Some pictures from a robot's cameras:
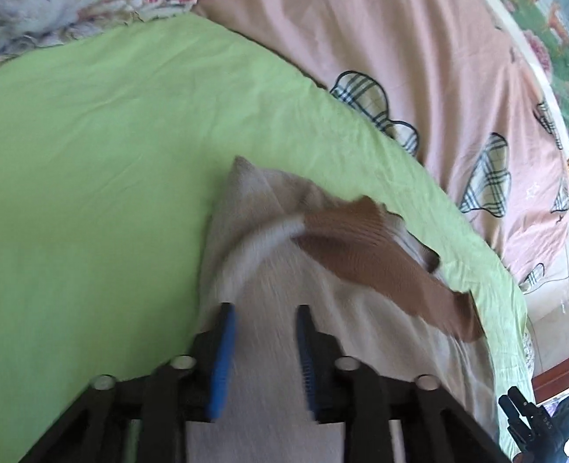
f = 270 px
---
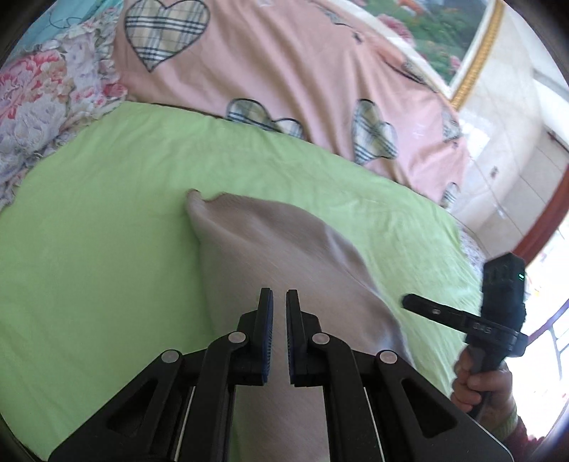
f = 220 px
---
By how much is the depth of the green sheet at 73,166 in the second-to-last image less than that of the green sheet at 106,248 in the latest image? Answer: 5.8 centimetres
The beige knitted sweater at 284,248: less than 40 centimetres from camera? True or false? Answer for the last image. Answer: true
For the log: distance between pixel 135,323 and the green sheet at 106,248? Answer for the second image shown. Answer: about 9.3 centimetres
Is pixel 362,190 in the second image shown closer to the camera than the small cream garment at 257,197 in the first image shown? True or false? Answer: false
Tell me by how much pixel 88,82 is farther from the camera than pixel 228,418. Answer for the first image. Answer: about 6.0 centimetres
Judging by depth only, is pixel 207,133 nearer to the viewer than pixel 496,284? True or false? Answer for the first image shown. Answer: true
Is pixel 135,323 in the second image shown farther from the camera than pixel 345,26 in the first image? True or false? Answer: false
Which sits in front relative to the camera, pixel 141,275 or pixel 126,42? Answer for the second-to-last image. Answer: pixel 141,275
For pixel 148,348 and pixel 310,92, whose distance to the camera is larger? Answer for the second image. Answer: pixel 310,92
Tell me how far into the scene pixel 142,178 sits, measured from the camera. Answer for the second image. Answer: about 26.1 centimetres
